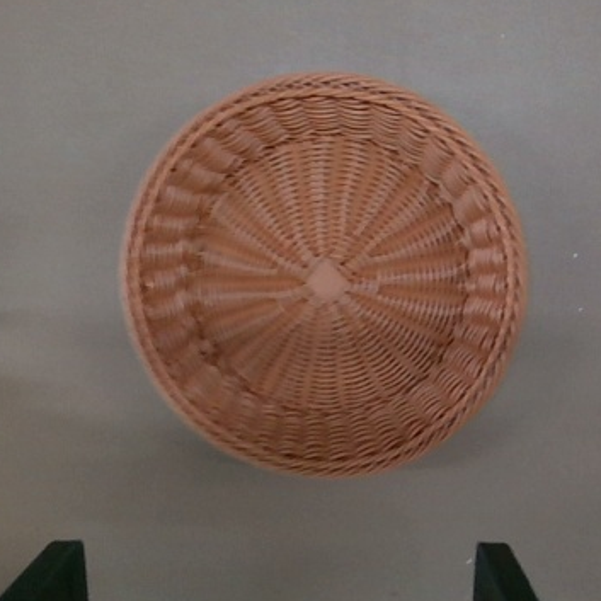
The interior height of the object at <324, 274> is 0.049 m.
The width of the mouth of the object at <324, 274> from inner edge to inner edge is 0.275 m.
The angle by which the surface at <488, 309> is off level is 59°.
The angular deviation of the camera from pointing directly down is 11°.
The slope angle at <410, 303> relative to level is 4°.
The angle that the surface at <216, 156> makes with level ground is 52°.
